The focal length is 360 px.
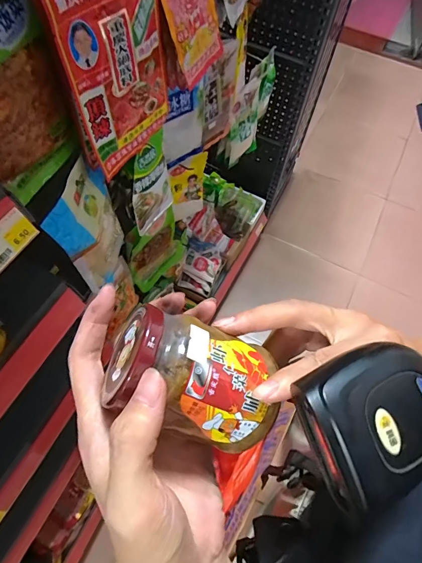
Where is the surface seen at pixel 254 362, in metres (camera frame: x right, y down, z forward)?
(0.026, 0.048, 0.211)

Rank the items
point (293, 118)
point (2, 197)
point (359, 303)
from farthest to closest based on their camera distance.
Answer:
point (359, 303) → point (293, 118) → point (2, 197)

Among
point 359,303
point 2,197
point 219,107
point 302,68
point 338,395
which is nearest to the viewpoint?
point 338,395

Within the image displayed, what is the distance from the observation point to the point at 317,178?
1718 millimetres

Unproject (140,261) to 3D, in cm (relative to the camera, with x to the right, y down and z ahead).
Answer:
(-14.8, -4.3, 75.4)

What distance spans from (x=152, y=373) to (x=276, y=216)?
149.7 cm

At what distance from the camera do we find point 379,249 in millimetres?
1590

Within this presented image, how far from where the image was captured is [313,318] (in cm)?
23.6

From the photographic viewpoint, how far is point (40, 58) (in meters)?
0.37

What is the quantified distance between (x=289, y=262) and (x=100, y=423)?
136.7cm

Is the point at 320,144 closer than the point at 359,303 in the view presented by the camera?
No

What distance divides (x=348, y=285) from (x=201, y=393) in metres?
1.45

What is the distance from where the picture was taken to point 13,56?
13.18 inches

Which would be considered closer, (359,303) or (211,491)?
(211,491)

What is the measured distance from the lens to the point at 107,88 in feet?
1.35

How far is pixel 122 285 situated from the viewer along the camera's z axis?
722mm

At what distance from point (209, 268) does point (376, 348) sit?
103.5 centimetres

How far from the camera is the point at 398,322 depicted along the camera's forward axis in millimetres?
1486

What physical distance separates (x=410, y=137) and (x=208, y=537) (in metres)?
2.11

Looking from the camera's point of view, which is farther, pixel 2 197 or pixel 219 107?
pixel 219 107

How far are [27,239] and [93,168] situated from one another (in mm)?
213

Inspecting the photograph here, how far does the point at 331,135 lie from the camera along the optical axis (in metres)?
1.83

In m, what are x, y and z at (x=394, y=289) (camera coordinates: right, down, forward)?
(0.764, 0.035, 1.500)
